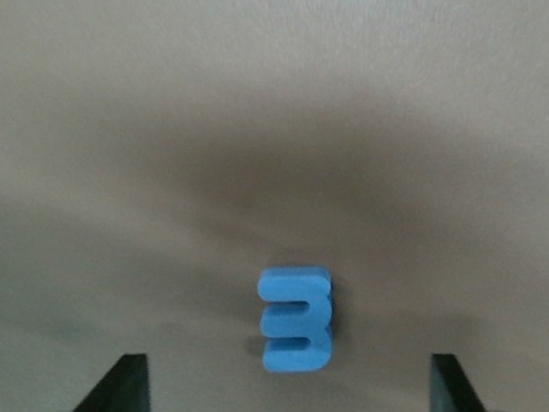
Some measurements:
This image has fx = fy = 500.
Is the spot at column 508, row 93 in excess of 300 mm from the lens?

nope

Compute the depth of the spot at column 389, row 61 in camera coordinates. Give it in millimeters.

147 mm

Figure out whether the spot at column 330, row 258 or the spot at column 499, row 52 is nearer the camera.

the spot at column 499, row 52

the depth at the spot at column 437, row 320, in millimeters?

174 mm

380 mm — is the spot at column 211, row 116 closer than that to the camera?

yep

